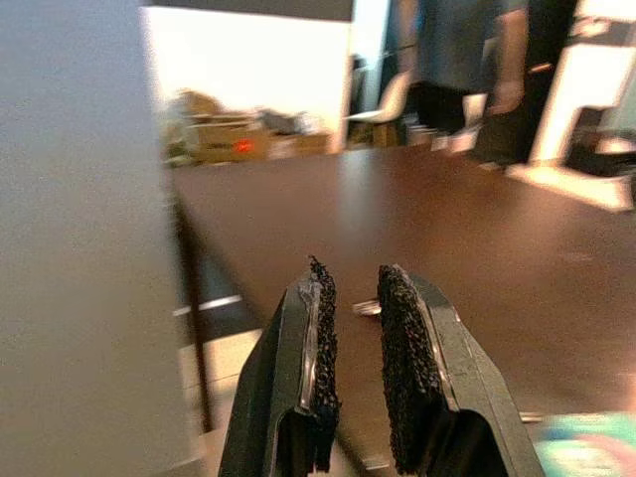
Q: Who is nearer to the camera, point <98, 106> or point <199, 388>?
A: Point <98, 106> is nearer the lens.
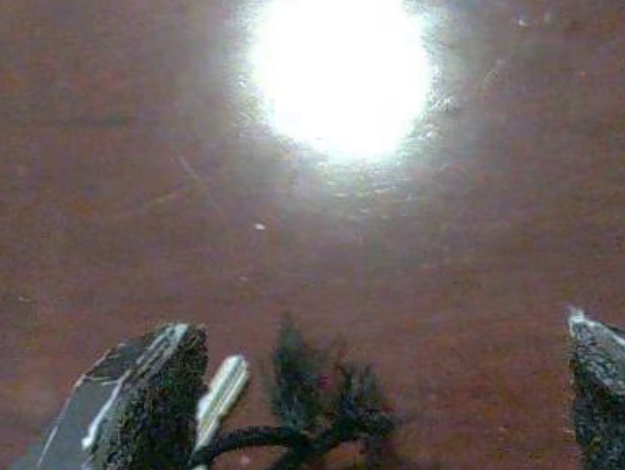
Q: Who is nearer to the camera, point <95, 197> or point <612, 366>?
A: Point <612, 366> is nearer the lens.
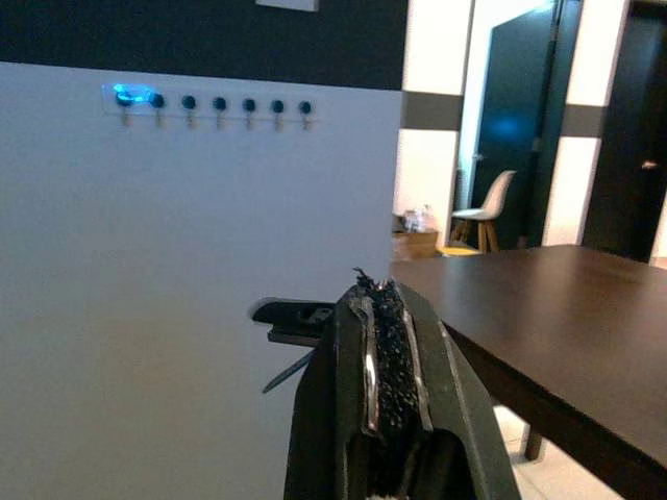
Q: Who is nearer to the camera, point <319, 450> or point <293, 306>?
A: Point <319, 450> is nearer the lens.
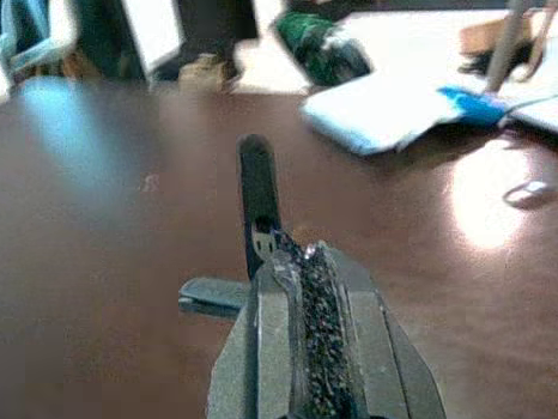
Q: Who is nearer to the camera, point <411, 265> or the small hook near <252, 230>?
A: The small hook near <252, 230> is nearer the lens.
